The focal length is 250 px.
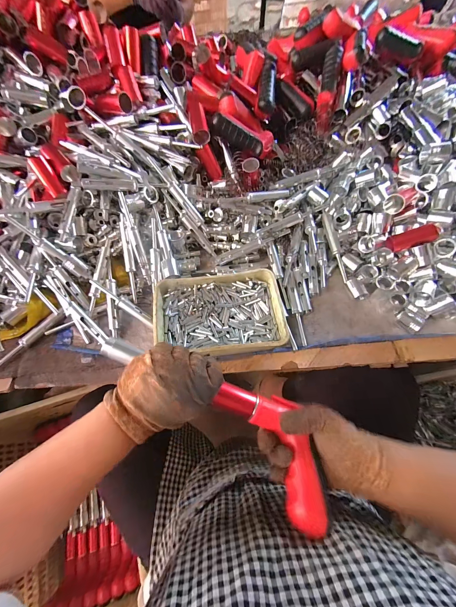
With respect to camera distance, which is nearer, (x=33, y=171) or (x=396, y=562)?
(x=396, y=562)

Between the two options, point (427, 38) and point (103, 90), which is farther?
point (427, 38)

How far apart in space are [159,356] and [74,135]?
1.511ft

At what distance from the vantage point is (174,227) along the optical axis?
483 mm

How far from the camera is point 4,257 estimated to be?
399mm

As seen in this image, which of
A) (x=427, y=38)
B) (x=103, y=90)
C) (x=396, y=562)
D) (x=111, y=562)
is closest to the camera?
(x=396, y=562)

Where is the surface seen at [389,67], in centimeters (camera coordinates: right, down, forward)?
(35.6, -52.0, 59.2)

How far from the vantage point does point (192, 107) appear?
0.455m

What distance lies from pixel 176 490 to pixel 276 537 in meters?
0.279

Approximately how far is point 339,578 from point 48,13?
0.884 meters

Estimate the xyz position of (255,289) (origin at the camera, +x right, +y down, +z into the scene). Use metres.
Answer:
(0.047, -0.022, 0.431)

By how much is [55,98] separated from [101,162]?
7.69 inches

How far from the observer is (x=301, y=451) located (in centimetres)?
26.0

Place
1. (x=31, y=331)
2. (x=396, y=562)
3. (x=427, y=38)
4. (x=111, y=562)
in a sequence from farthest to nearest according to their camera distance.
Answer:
(x=111, y=562) → (x=427, y=38) → (x=31, y=331) → (x=396, y=562)

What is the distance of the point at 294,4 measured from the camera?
102.2cm

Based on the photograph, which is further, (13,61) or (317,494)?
(13,61)

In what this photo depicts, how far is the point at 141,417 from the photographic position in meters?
0.244

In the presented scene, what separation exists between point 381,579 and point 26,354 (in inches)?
19.92

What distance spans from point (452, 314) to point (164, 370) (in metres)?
0.465

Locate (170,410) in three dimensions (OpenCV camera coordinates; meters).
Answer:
(-0.056, 0.104, 0.232)

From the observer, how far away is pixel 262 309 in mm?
419

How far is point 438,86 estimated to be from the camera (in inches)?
19.65

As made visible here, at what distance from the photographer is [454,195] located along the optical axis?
0.437 m
